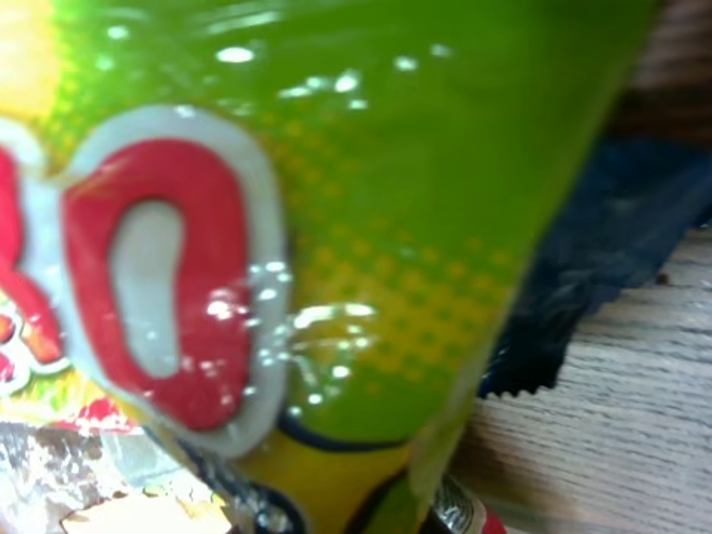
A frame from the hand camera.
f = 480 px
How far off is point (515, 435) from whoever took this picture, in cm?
11 centimetres
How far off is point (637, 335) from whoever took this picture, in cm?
8 centimetres
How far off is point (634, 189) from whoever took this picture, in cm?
6 centimetres
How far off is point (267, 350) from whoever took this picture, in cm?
5 centimetres
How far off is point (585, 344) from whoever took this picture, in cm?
9 centimetres
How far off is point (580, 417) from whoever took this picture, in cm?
10 centimetres
